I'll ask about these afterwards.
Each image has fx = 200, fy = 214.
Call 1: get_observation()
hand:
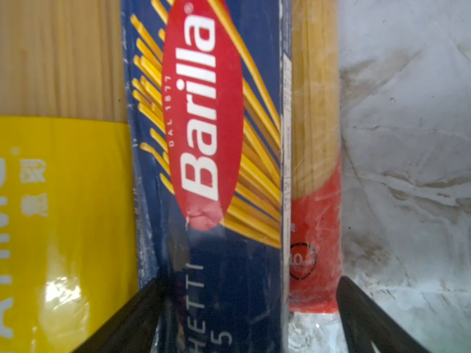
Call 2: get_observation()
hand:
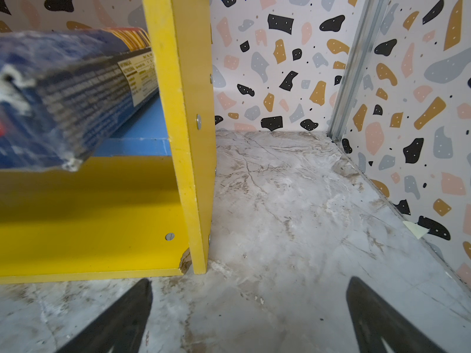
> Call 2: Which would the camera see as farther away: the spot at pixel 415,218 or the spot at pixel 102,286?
spot at pixel 415,218
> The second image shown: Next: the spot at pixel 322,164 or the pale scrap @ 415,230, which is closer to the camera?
pale scrap @ 415,230
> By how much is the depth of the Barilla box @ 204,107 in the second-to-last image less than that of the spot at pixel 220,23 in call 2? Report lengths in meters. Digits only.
0.309
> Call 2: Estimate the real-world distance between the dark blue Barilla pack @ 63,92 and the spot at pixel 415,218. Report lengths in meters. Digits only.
0.441
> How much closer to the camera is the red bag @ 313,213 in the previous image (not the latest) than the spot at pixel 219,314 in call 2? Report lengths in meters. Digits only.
0.071
